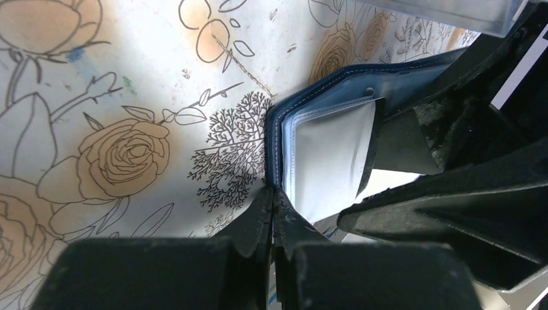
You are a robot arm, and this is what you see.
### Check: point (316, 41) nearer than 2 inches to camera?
No

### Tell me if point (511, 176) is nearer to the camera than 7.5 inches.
Yes

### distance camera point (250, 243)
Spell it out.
Three inches

